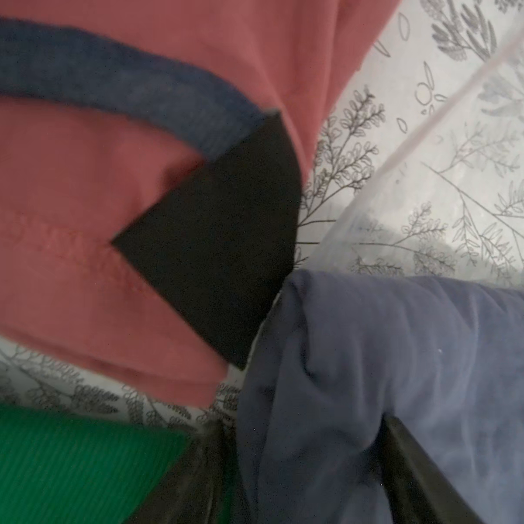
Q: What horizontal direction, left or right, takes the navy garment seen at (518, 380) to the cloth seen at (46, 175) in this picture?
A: Left.
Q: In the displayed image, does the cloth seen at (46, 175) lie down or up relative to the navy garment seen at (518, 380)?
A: Up.
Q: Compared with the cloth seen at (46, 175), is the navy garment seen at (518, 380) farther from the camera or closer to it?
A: Farther.
